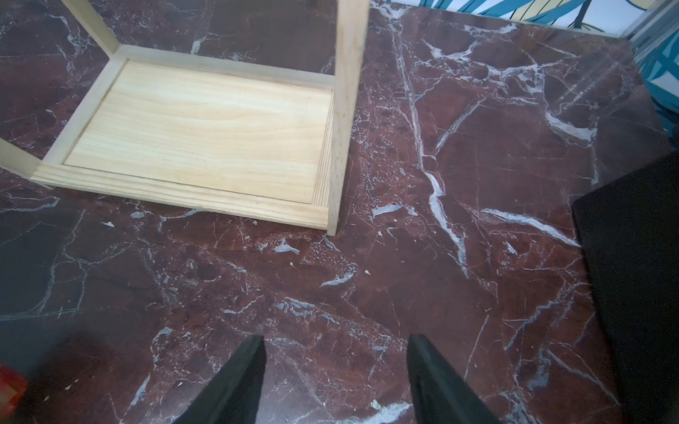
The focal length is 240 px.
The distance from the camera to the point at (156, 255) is 0.235 m.
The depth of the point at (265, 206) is 0.234 m.
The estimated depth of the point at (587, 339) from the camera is 0.233 m.
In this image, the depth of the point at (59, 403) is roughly 0.190 m.
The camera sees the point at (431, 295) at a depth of 0.238 m.
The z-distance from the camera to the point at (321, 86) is 0.291 m.
